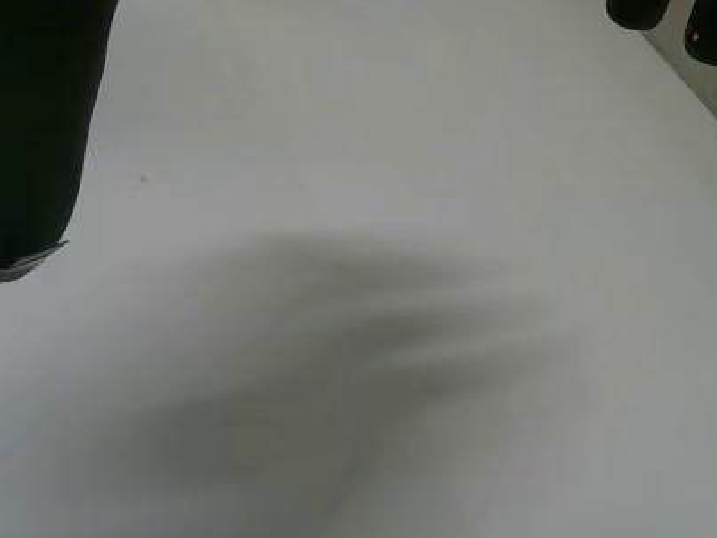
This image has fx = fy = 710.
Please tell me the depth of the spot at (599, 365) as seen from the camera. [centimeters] 30.8 centimeters
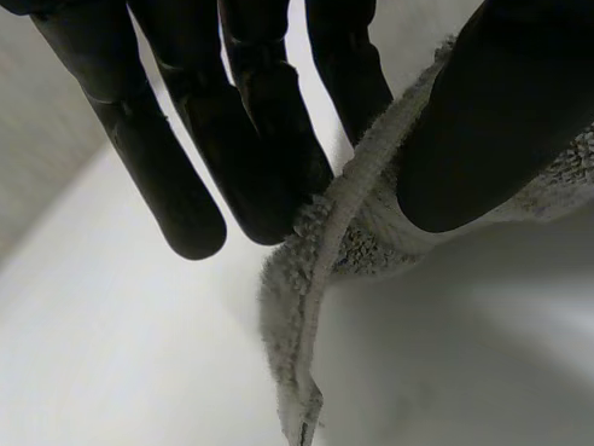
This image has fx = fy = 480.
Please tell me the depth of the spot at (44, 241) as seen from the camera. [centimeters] 56.0 centimeters
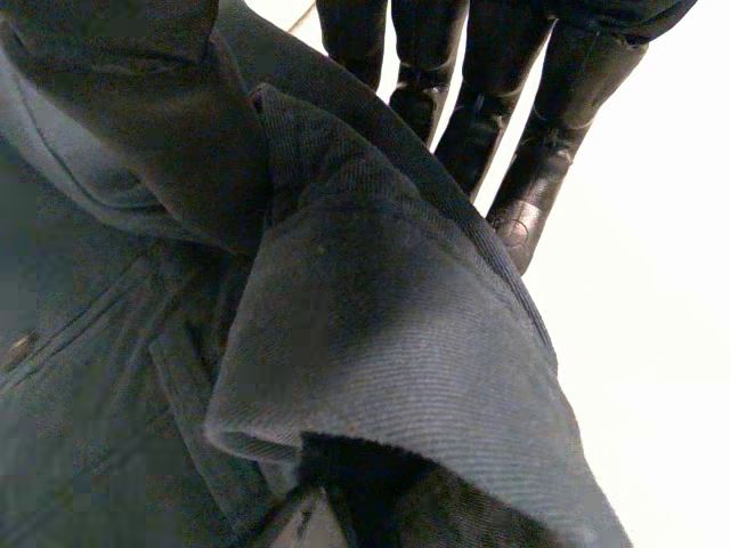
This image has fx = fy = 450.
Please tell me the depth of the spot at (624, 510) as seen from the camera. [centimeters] 58.6 centimeters
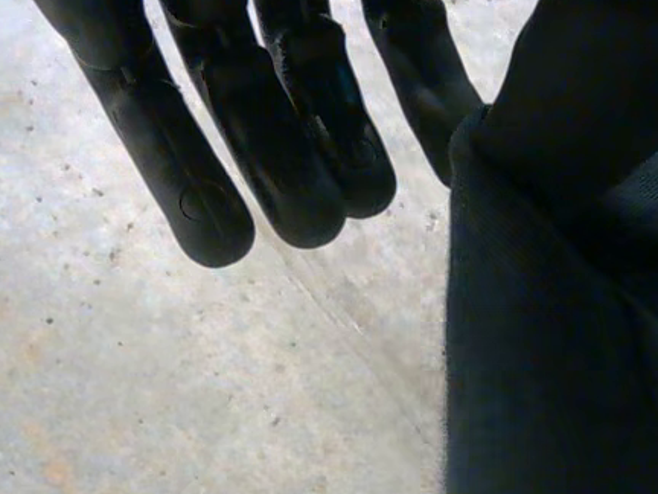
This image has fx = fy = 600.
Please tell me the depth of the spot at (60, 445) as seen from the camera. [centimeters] 66.6 centimeters
